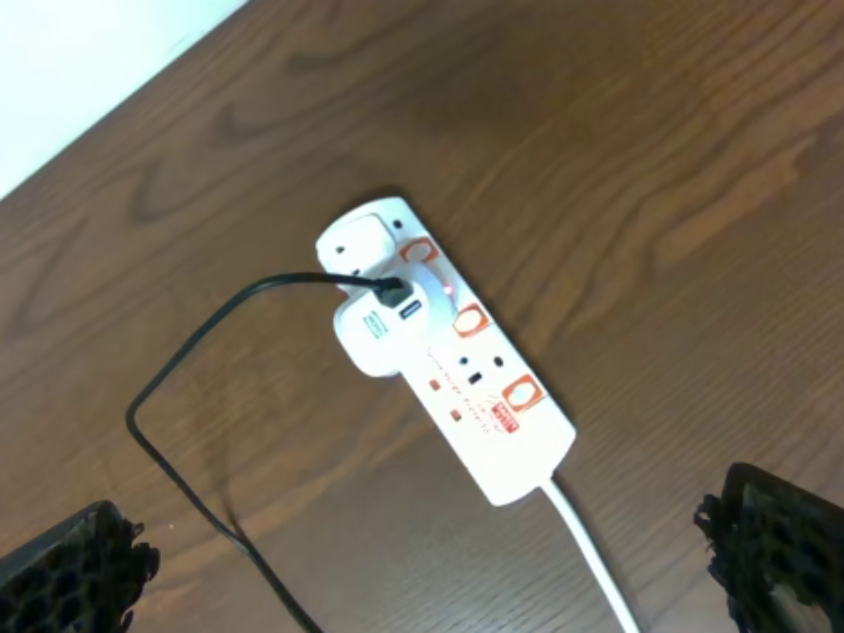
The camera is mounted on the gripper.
Camera view: the white adapter near <426, 334> left or right of the gripper? Tell me briefly. Answer: The answer is right.
camera to the white adapter near <426, 334> distance pls
In cm, please. Tell me briefly. Answer: Around 33.4 centimeters.
